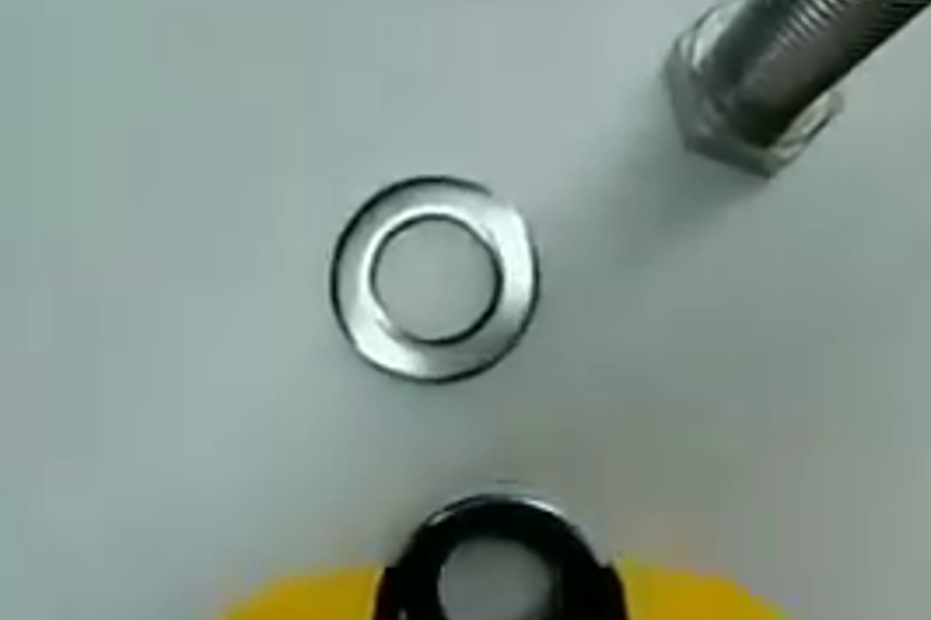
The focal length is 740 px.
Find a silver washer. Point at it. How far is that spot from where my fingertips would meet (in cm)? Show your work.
Where the fingertips would meet: pixel (471, 528), depth ≈ 12.4 cm
Silver washer: pixel (414, 355), depth ≈ 12.8 cm
Forward = object depth - fingertip depth = 12.8 - 12.4 = 0.4 cm
Right of the fingertips ≈ -1.0 cm
Down from the fingertips ≈ -3.1 cm
Straight-line distance = √(forward² + right² + down²) = √(0.4² + (-1.0)² + (-3.1)²) = 3.3 cm
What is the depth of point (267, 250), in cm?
13.2
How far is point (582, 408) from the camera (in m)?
0.127
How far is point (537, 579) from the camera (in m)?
0.123
